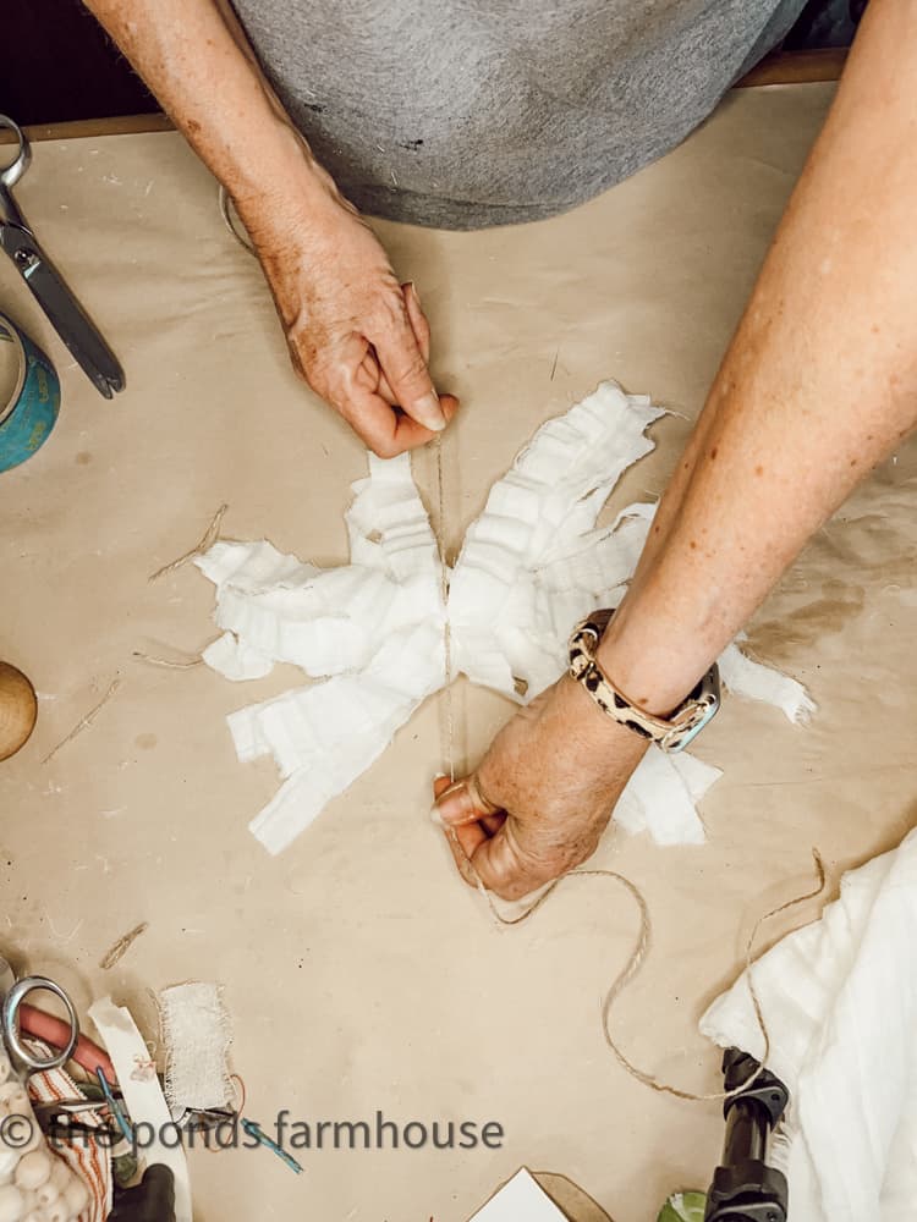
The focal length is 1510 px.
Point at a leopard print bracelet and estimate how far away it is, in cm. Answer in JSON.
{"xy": [620, 703], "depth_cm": 60.9}
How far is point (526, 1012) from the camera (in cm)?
66.6
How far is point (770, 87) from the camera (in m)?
0.799
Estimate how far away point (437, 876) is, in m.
0.690
